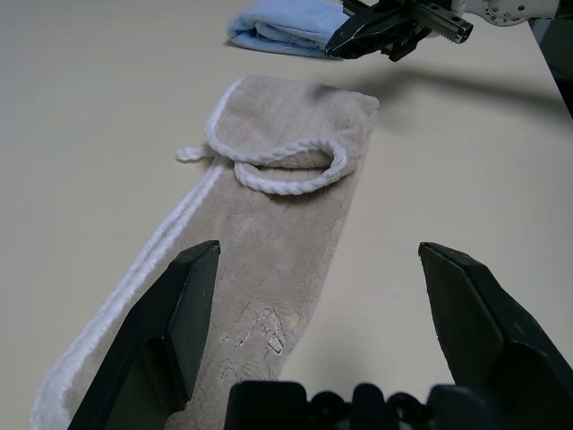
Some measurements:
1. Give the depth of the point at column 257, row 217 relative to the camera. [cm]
roughly 22.8 cm
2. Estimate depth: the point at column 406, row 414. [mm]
roughly 59 mm
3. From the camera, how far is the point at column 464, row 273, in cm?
roughly 9.0 cm
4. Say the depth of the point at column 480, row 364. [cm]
roughly 7.8 cm
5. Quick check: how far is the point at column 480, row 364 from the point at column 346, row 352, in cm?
roughly 11.8 cm
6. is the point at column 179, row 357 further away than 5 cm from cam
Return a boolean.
true
